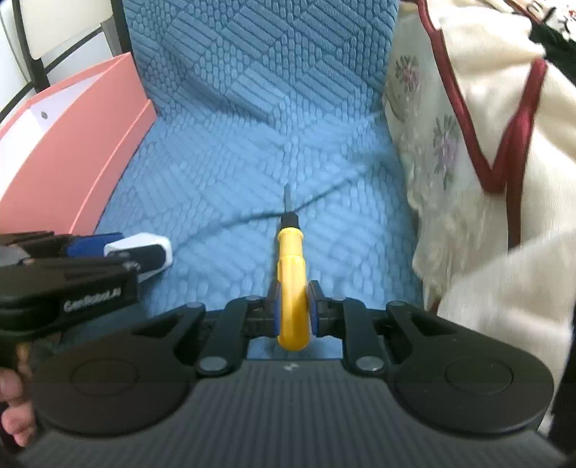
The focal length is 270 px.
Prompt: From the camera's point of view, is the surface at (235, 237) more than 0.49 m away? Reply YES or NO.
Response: NO

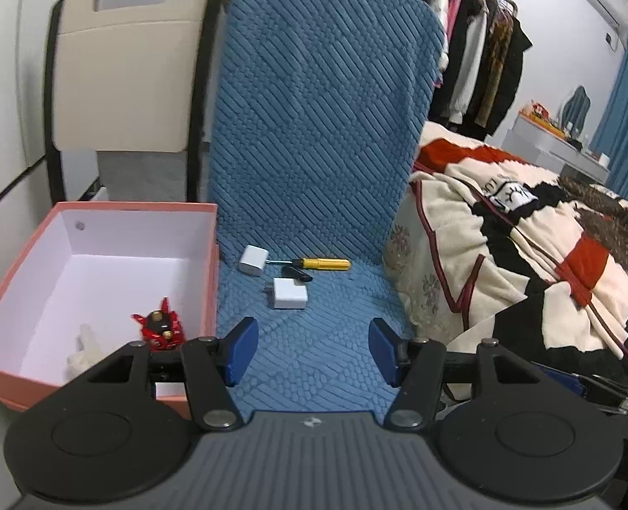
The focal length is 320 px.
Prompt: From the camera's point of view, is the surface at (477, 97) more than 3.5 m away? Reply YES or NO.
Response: NO

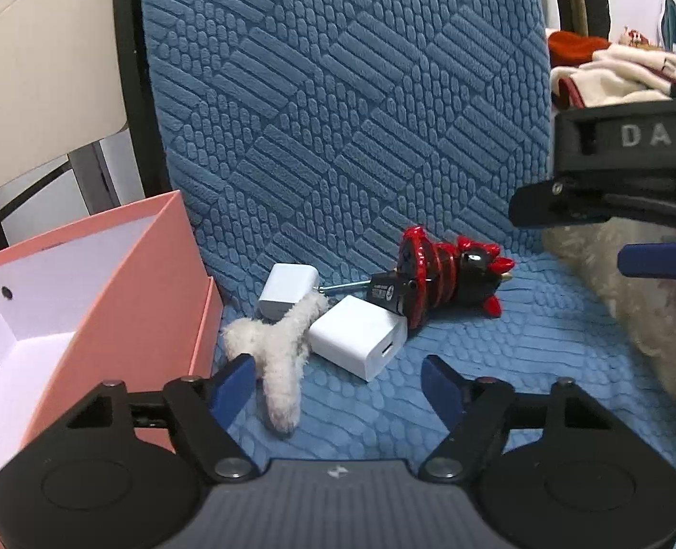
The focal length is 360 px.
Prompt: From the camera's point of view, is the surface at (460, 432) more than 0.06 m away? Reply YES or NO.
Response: YES

